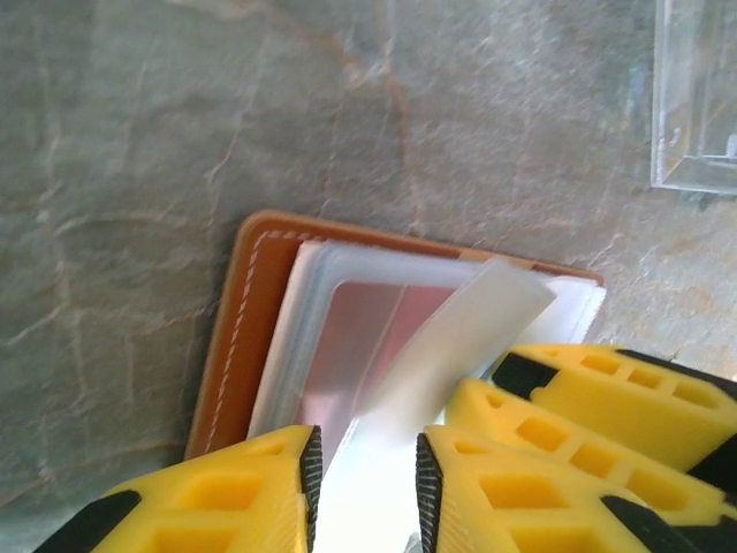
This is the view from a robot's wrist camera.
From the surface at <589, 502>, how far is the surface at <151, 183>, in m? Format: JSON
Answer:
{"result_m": 0.078}
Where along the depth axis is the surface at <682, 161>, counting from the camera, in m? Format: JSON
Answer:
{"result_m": 0.184}
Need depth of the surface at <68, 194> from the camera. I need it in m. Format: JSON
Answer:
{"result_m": 0.063}
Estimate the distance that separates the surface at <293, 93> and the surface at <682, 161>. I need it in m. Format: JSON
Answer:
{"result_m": 0.179}
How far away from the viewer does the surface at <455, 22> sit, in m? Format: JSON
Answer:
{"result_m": 0.093}
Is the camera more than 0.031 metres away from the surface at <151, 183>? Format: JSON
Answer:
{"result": true}
